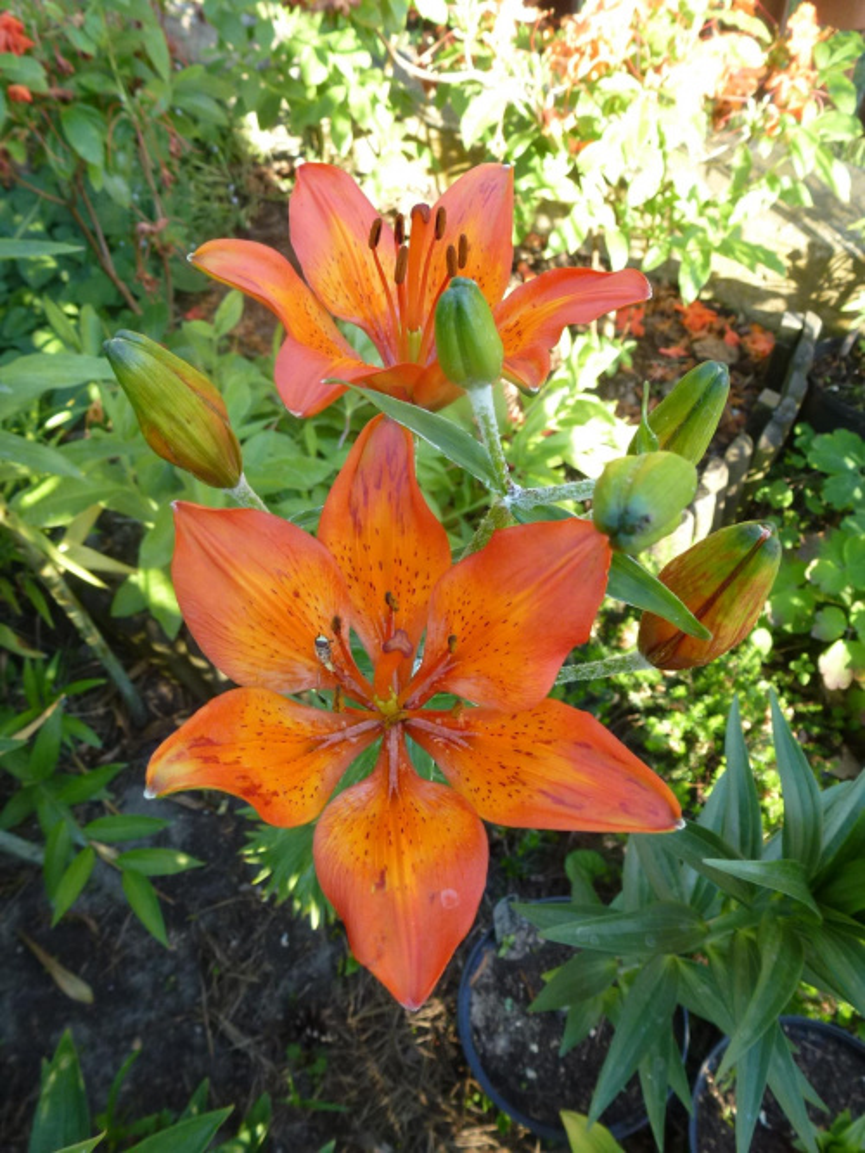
So how far away from us is the lily petal seen at column 403, row 871 in this picture, in centimetres? Format: JSON
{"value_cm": 25.7}

Which is at less depth: the orange lily flower seen at column 469, row 651 or pixel column 653, row 485? Format: JSON
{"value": "pixel column 653, row 485"}

What's the depth of pixel column 431, row 897 in this frame, in centimetres? Format: JSON
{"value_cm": 25.2}

Checking: how far is pixel column 658, row 935 from my camera right now, in centimetres? Format: JSON
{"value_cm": 36.0}

